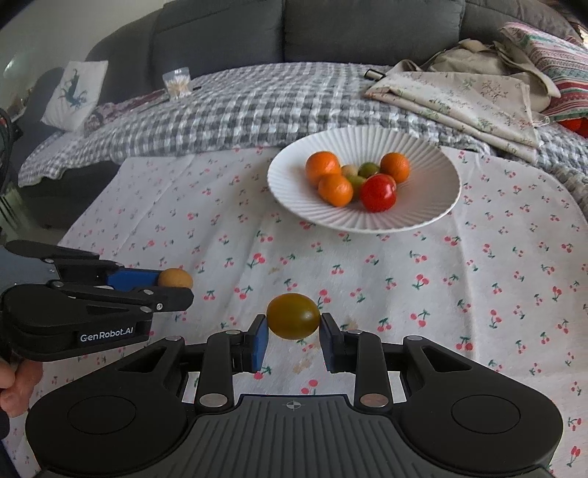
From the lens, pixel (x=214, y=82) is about sixty-six centimetres away.
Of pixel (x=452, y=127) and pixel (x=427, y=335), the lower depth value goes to pixel (x=427, y=335).
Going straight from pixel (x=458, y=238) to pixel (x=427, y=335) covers twelve centimetres.
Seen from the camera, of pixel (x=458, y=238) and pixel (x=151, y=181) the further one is pixel (x=151, y=181).
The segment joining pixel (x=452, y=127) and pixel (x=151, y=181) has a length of fifty-one centimetres.
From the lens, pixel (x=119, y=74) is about eighty-five centimetres away.
